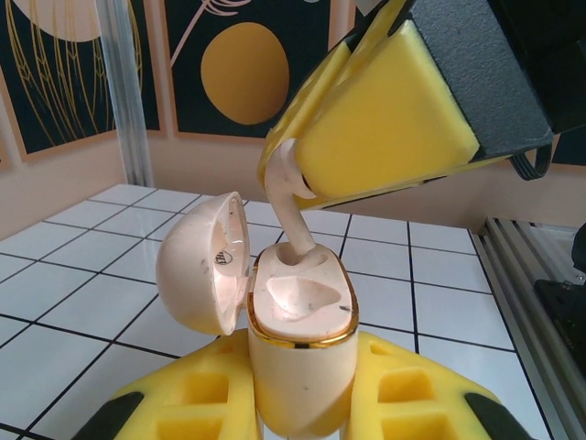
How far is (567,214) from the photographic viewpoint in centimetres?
63.3

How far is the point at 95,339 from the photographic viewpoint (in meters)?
0.37

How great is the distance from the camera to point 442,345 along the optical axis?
1.225 feet

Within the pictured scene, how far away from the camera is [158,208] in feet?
2.18

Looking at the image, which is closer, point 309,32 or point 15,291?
point 15,291

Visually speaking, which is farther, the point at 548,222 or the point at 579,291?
the point at 548,222

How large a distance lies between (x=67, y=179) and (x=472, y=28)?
0.72m

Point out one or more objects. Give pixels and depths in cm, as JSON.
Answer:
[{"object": "earbud", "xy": [290, 196], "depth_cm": 9.2}, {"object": "charging case", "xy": [298, 353], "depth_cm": 6.1}]

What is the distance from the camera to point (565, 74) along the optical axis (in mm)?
99

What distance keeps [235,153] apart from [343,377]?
714mm

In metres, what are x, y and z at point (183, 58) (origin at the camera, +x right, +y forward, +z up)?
(-0.208, 0.696, 0.317)

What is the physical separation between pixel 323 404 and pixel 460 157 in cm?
5.9

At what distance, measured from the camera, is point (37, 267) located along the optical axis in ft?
1.58

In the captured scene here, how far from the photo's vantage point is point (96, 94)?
0.69 meters

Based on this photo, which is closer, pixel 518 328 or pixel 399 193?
pixel 518 328

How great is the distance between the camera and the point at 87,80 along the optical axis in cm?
66.4

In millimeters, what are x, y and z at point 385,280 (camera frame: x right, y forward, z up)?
(124, 477, -76)

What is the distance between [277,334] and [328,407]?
0.02m
